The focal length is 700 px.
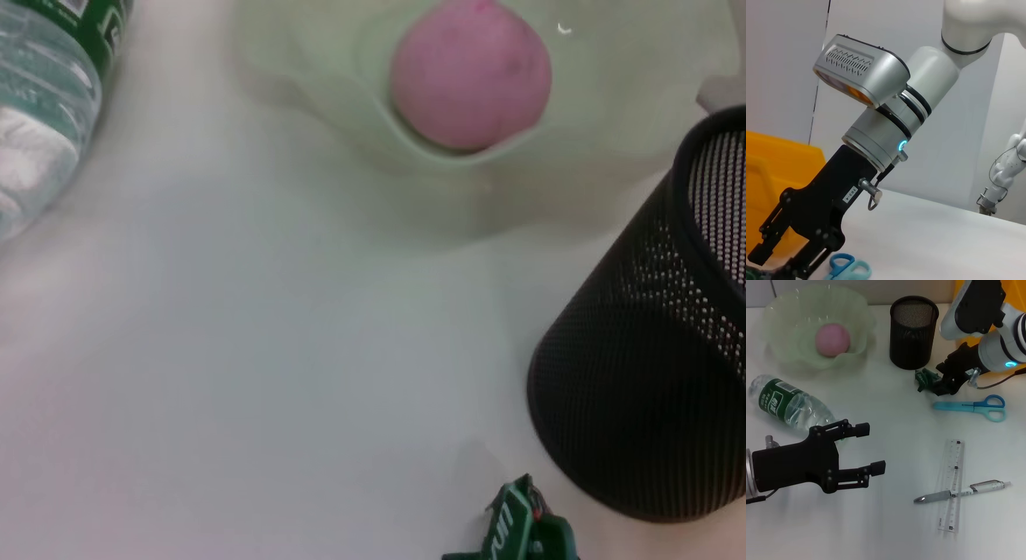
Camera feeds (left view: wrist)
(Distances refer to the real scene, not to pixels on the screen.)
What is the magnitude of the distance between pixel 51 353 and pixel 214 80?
0.455ft

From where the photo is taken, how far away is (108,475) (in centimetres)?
20.6

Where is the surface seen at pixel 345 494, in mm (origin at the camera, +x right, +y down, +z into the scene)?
(-11, 64, 213)

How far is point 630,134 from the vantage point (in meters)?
0.30

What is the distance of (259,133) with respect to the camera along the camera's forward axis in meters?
0.29

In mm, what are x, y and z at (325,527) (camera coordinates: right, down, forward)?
(-16, 72, 207)

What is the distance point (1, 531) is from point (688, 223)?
0.631ft

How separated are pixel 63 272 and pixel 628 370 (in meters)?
0.18

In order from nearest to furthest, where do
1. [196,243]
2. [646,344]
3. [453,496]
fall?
[646,344] < [453,496] < [196,243]

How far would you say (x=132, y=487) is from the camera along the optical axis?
205mm

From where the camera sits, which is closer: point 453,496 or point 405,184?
point 453,496

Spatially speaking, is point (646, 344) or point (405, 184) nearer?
point (646, 344)

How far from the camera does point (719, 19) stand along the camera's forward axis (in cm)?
30.5

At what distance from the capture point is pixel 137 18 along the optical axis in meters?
0.32

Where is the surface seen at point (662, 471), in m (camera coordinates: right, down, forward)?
(0.080, 0.054, 0.203)

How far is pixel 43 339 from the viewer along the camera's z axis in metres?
0.23

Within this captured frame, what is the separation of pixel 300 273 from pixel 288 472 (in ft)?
0.24

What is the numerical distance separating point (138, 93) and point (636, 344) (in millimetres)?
219

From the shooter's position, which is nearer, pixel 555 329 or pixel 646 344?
pixel 646 344

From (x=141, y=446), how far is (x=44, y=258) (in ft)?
0.26

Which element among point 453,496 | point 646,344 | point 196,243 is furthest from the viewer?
point 196,243

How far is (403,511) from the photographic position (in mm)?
213

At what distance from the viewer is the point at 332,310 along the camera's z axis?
249 millimetres
